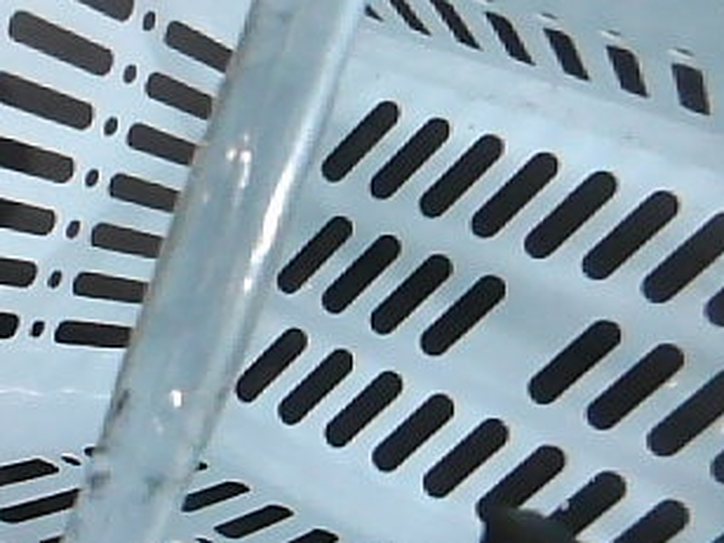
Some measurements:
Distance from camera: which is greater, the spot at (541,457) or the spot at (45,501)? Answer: spot at (541,457)
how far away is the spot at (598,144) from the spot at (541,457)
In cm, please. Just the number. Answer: 9.4
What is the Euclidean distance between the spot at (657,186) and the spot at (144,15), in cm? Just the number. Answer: 15.4
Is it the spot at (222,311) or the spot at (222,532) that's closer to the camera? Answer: spot at (222,311)
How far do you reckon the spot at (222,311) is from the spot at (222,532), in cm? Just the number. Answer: 21.7
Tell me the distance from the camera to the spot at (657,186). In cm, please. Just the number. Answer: 35.0
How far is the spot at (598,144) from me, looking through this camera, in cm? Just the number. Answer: 35.9
